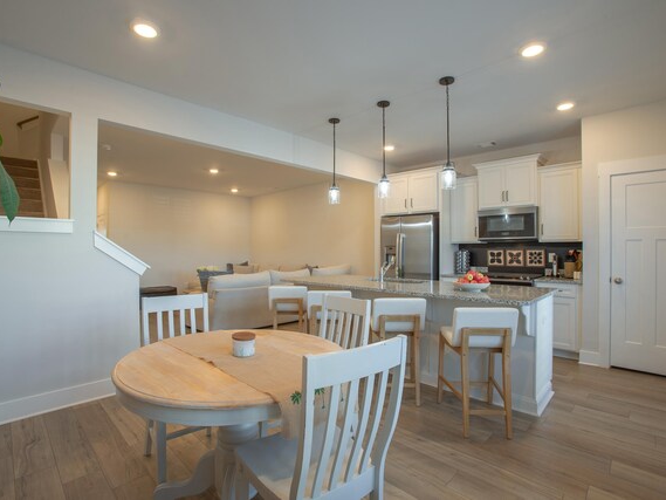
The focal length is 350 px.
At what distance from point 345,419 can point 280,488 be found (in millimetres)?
352

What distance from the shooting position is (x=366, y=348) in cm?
107

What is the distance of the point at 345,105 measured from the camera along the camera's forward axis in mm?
3425

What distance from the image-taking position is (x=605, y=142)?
3.61 metres

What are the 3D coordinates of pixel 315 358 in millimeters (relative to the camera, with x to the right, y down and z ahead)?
(-48, 300, 957)

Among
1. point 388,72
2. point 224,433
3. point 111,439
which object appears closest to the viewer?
point 224,433

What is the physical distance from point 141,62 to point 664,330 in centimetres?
513

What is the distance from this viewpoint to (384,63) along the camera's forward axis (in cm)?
266

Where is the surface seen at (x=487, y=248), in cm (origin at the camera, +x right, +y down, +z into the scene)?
(221, -2, 498)

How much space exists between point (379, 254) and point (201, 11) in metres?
3.95

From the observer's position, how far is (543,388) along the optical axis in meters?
2.76

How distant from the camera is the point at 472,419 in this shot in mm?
2523

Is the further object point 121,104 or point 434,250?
point 434,250

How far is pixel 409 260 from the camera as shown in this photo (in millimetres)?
4990

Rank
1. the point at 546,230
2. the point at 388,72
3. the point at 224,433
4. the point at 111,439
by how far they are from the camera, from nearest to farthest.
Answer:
1. the point at 224,433
2. the point at 111,439
3. the point at 388,72
4. the point at 546,230

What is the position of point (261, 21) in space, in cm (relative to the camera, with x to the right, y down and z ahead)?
(-45, -144, 219)

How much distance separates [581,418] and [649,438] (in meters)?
0.36

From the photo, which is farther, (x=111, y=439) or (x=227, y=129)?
(x=227, y=129)

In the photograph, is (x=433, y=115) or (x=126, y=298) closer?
(x=126, y=298)

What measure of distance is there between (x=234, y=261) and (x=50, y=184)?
5.10 m

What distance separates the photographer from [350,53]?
99.3 inches

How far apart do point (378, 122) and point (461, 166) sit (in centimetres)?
205

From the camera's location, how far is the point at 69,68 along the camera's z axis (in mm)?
2658
